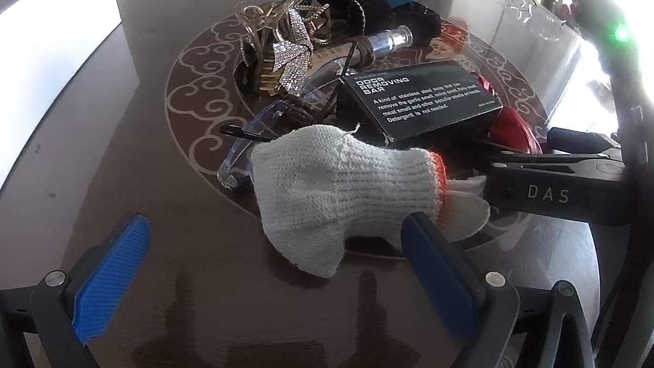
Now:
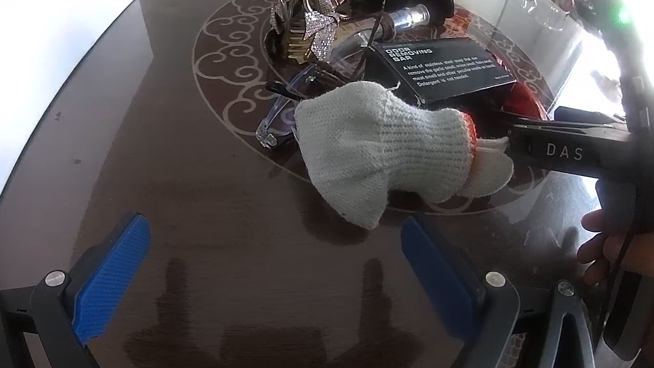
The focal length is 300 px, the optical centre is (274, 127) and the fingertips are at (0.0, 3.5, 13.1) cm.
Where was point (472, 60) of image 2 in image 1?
[454, 86]
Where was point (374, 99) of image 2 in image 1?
[328, 145]
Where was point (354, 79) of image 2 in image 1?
[323, 114]
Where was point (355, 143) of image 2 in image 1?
[307, 193]
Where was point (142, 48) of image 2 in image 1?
[126, 75]
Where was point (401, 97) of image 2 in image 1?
[364, 138]
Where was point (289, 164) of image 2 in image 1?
[251, 206]
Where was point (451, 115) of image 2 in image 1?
[418, 158]
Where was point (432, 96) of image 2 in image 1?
[403, 132]
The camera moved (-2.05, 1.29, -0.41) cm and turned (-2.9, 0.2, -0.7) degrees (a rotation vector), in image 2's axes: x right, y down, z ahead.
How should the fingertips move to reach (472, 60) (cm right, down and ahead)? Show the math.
Match in image 1: (454, 86)
Lens distortion: too large to triangulate
Depth ≈ 16.8 cm
Right of the camera ≈ 13.5 cm
Down from the camera ≈ -4.6 cm
Offset = (right, down, depth) - fingertips = (13.5, -4.6, 16.8) - (0.0, 3.5, 13.1) = (13.5, -8.1, 3.7) cm
Between the fingers? no
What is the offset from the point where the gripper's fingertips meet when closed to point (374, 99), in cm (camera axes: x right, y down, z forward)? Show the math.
Match in image 1: (328, 145)
Lens distortion: small
Without the rotation = (328, 145) rotated by (2.9, -0.2, 0.7) degrees = (327, 130)
Shift in x = 327 - 374 = -47 px
Pixels from centre = 327 - 274 = 53 px
Depth = (focal length × move right - pixels from centre × move ahead) / shift = (300 × (-2.05) - 53 × (-0.41)) / (-47) = (-615 - (-21.73)) / (-47) = -593.27 / (-47) = 12.6 cm
Right of the camera ≈ 4.4 cm
Down from the camera ≈ -1.2 cm
Offset = (right, down, depth) - fingertips = (4.4, -1.2, 12.6) - (0.0, 3.5, 13.1) = (4.4, -4.7, -0.5) cm
Between the fingers? no
